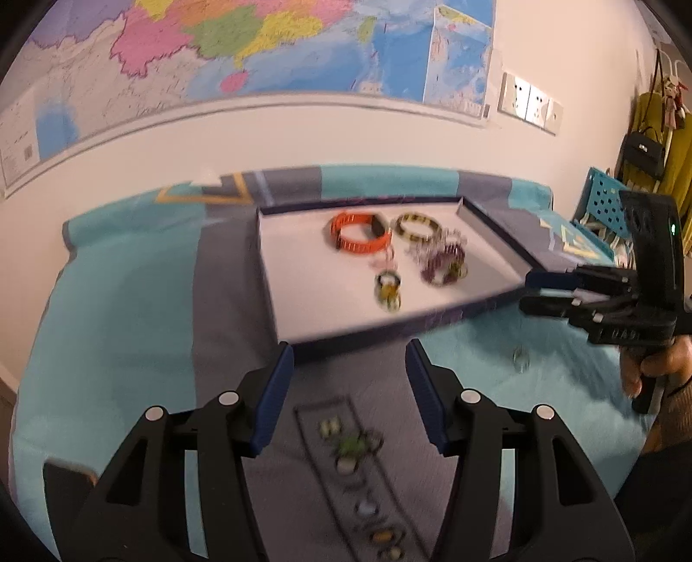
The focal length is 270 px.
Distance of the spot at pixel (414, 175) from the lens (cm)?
around 40.4 cm
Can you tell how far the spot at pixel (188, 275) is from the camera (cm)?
around 23.3 cm
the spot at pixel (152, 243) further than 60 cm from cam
no
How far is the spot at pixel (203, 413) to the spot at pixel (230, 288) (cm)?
around 17.5 cm
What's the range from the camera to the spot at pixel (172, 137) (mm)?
around 259 mm
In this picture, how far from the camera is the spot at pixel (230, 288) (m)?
around 0.224 m
